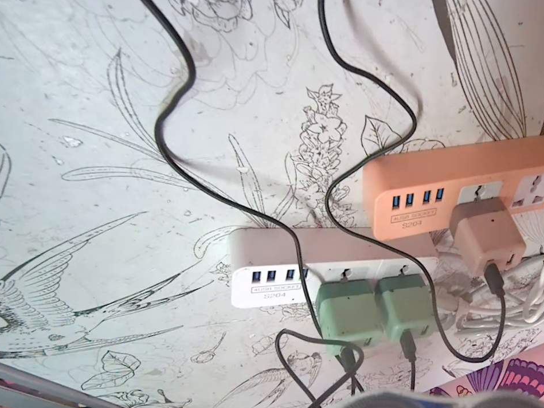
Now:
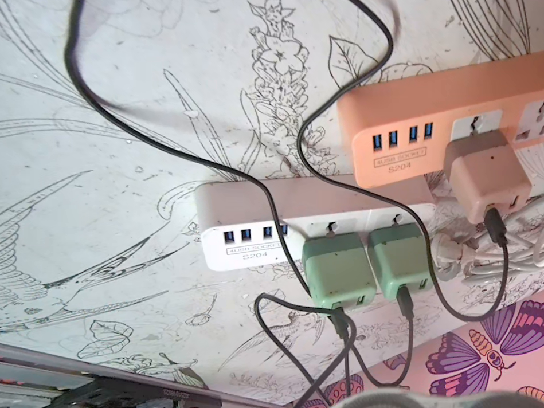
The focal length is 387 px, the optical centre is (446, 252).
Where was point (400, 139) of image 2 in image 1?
[415, 200]
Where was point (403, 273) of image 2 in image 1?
[408, 319]
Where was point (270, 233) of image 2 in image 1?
[292, 275]
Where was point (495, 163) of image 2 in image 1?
[495, 224]
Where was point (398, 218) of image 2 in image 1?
[404, 269]
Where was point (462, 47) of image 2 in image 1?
[471, 129]
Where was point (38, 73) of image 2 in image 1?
[130, 132]
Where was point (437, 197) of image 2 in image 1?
[439, 252]
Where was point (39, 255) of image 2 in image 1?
[79, 284]
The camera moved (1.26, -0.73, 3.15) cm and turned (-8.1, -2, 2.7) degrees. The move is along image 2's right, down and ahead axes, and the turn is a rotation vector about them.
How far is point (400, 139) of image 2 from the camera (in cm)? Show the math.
Same point in image 1: (415, 200)
Lens distortion: small, but non-square pixels can throw off triangulation
Depth by eye ~ 22.6 cm
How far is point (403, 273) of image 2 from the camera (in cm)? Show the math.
Same point in image 1: (408, 319)
Lens distortion: small
Corrected for the turn = (408, 319) rotated by (8.1, 2, -2.7) degrees = (424, 265)
Shift in x = 424 - 403 = 21 px
Pixels from centre = 424 - 446 = -22 px
Depth = (focal length * move right - pixels from centre * move ahead) / shift = (387 * 1.26 - (-22) * 3.15) / 21 = (487.62 - (-69.3)) / 21 = 556.92 / 21 = 26.5 cm
